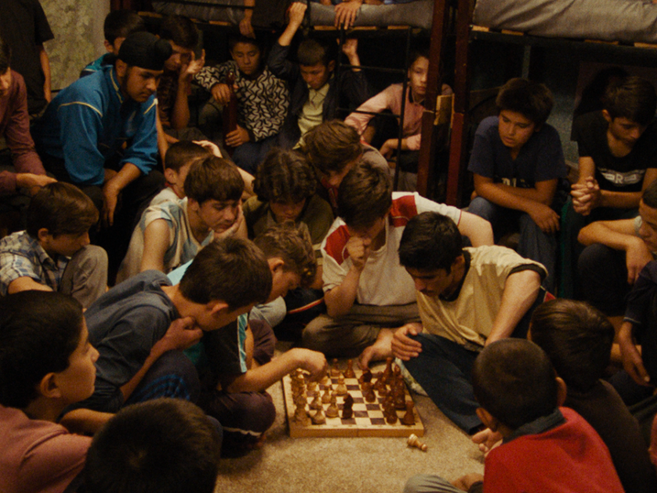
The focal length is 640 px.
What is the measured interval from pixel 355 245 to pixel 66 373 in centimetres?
155

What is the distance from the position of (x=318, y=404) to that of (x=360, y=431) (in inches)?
8.3

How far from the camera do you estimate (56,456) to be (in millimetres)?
1524

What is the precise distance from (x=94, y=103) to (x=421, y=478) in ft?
8.84

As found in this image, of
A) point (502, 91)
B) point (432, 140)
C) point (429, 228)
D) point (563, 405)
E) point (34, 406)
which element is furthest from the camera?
point (432, 140)

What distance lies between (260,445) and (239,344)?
0.46 metres

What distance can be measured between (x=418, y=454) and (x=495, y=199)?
69.2 inches

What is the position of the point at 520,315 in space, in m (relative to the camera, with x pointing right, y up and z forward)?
(0.76, -0.27, 2.53)

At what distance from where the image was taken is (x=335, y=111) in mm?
4540

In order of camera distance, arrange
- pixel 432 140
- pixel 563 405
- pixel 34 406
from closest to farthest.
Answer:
pixel 34 406
pixel 563 405
pixel 432 140

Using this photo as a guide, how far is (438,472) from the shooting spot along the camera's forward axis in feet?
7.81

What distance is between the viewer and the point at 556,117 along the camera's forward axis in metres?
4.85

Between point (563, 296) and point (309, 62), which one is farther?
point (309, 62)

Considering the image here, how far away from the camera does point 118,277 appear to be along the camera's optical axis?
10.4ft

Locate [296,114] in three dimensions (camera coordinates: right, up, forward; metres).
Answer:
(-0.24, 1.00, 4.79)

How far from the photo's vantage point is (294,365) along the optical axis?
8.04ft

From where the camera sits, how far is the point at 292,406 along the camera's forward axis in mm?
2678

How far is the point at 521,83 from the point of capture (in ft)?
11.5

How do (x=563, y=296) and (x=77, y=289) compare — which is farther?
(x=563, y=296)

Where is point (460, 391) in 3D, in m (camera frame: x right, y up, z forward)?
(0.55, -0.60, 2.65)

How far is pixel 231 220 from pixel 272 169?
0.41 metres

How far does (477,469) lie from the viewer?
2.41m

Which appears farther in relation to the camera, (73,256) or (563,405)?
(73,256)
